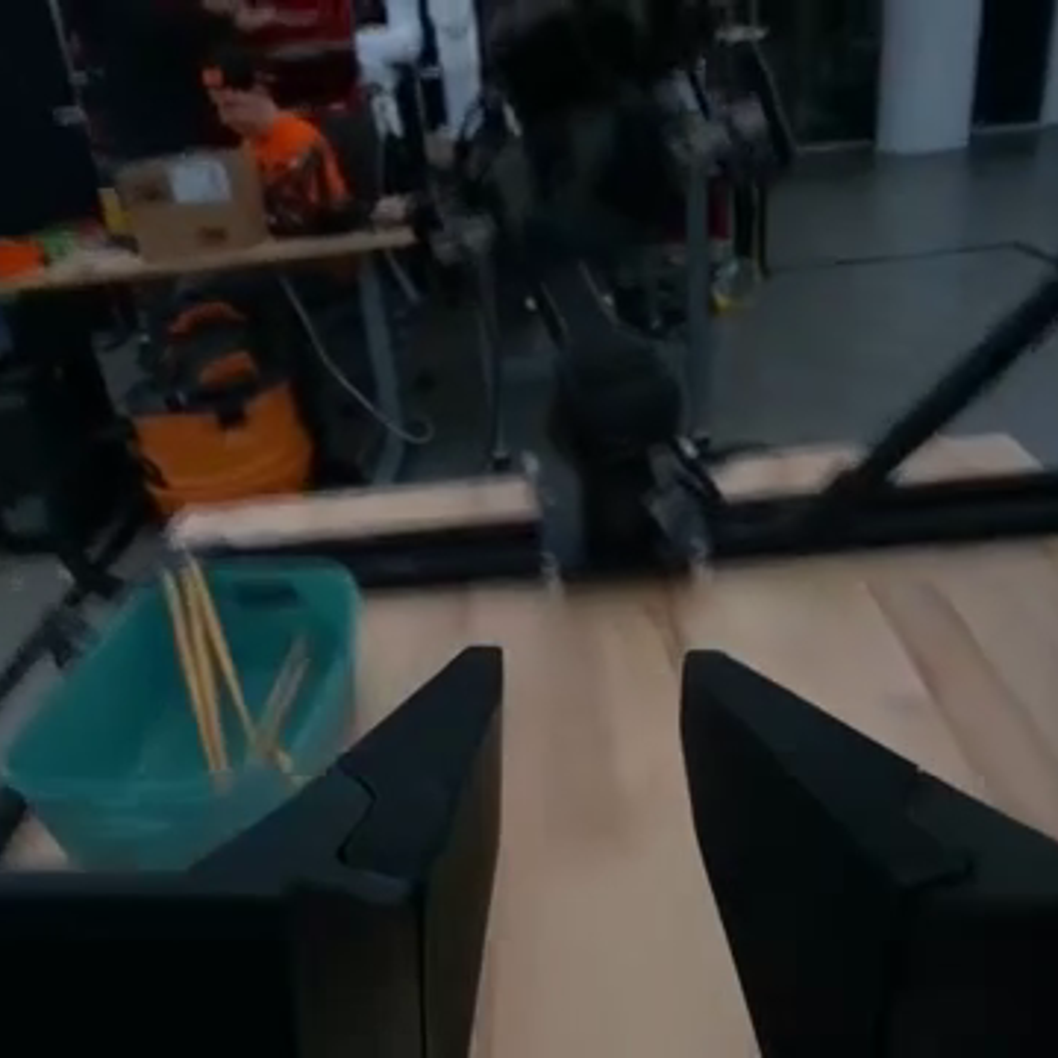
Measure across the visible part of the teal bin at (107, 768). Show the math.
True size ≈ 21.6 cm
Edge pixels: (52, 831), (350, 579)
Apparent size = √((350 − 52)² + (831 − 579)²) = 390 px
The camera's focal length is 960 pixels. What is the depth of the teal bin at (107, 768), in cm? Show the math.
Depth = focal length × true size / apparent size = 960 × 21.6 / 390 = 53.2 cm
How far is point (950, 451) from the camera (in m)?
0.816
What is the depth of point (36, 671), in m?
2.257
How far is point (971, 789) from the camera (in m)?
0.485
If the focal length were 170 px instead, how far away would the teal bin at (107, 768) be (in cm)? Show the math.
Depth = focal length × true size / apparent size = 170 × 21.6 / 390 = 9.4 cm
